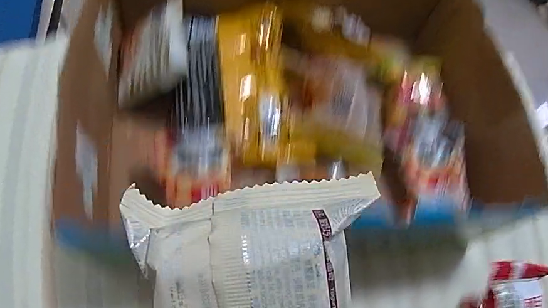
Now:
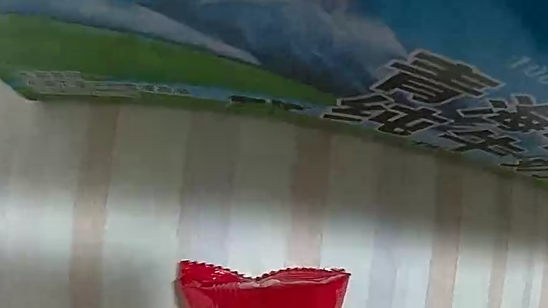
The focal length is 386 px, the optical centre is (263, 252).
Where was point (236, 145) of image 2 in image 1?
hidden
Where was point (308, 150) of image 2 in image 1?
hidden
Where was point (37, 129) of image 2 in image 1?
[111, 285]
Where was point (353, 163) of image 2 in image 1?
hidden
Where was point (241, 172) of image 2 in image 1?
hidden
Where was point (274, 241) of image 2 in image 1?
out of view
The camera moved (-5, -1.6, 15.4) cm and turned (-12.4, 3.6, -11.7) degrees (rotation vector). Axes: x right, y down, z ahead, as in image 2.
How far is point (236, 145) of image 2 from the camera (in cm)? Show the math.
Match in image 1: hidden, so can't triangulate
Estimated depth ≈ 13.3 cm
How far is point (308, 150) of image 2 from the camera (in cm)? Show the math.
Match in image 1: hidden, so can't triangulate
Estimated depth ≈ 13.8 cm
